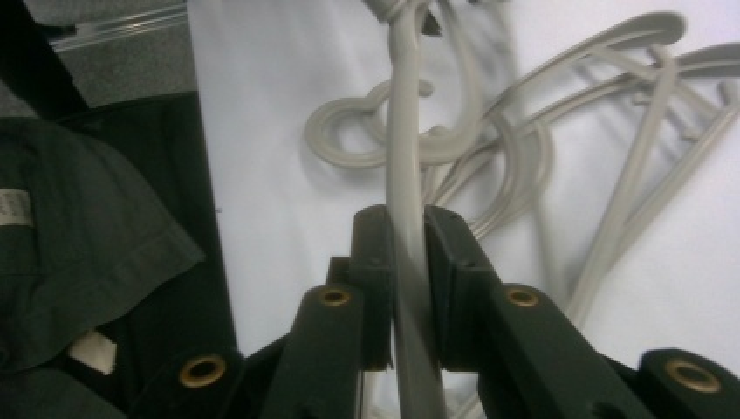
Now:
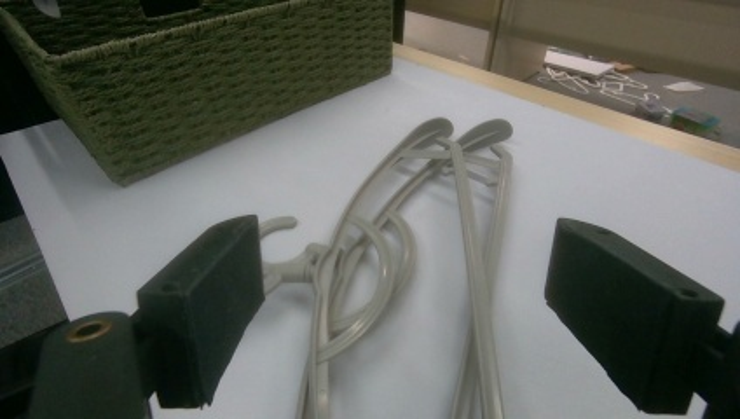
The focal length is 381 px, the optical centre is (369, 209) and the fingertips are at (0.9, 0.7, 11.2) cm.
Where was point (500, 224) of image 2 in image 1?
[669, 193]
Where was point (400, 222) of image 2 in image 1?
[546, 139]
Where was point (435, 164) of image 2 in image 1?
[627, 81]
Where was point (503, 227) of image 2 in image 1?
[668, 200]
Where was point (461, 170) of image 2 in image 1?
[660, 103]
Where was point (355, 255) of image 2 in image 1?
[478, 160]
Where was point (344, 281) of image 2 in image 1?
[455, 185]
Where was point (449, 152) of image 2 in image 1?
[658, 73]
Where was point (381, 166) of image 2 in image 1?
[559, 59]
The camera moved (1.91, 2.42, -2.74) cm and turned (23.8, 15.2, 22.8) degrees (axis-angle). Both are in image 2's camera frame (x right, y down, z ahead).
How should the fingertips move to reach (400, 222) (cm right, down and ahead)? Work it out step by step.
Same point in image 1: (546, 139)
Lens distortion: small
With the camera's turn undone = (546, 139) rotated by (-23.8, -15.2, -22.8) degrees = (427, 257)
Shift in y = 257 - 222 = 35 px
Pixels from centre = 257 - 209 = 48 px
Depth = (focal length × move down - pixels from centre × move ahead) / shift = (381 × 2.42 - 48 × (-2.74)) / 35 = (922.02 - (-131.52)) / 35 = 1053.54 / 35 = 30.1 cm
Right of the camera = (x - centre x) × depth / focal length = (400 - 369) × 30.1 / 381 = 2.4 cm
Down from the camera = (y - centre y) × depth / focal length = (222 - 209) × 30.1 / 381 = 1.0 cm
Offset = (right, down, depth) - fingertips = (2.4, 1.0, 30.1) - (0.9, 0.7, 11.2) = (1.5, 0.3, 18.9) cm
If I closed now, would that point be between the fingertips? no
